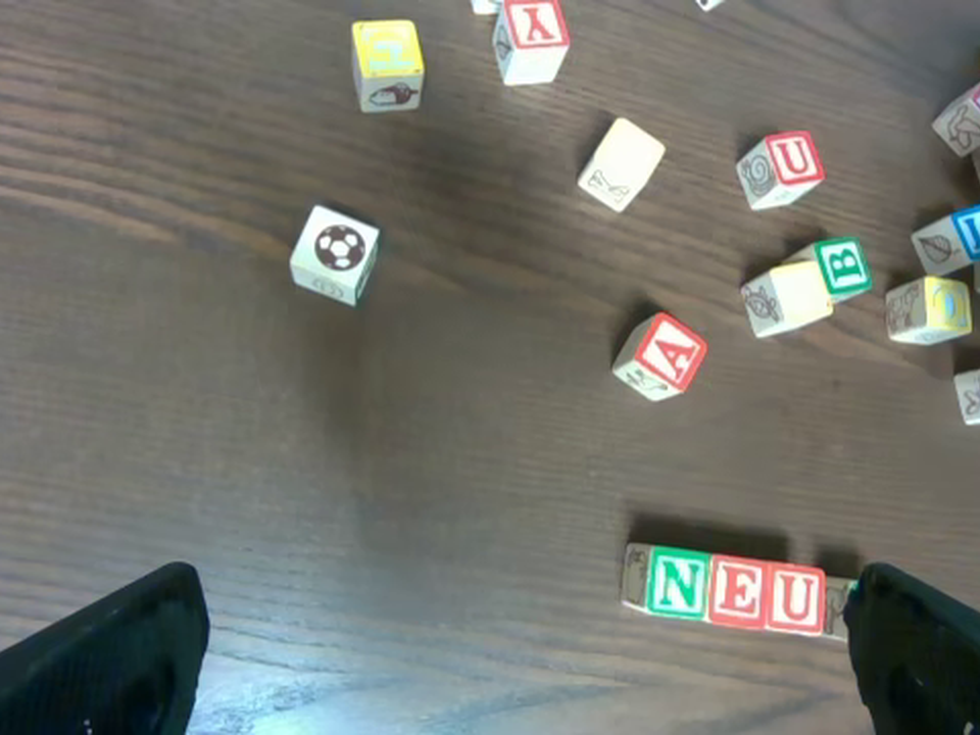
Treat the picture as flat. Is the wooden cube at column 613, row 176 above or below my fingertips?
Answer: Above
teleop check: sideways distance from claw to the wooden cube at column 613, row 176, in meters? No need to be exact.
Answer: 0.05 meters to the right
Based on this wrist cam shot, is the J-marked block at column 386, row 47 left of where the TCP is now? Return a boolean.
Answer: True
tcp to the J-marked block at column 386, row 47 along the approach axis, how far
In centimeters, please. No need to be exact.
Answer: Around 28 centimeters
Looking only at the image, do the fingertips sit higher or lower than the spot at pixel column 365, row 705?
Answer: Higher
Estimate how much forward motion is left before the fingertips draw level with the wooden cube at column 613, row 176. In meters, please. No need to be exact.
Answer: Around 0.28 meters
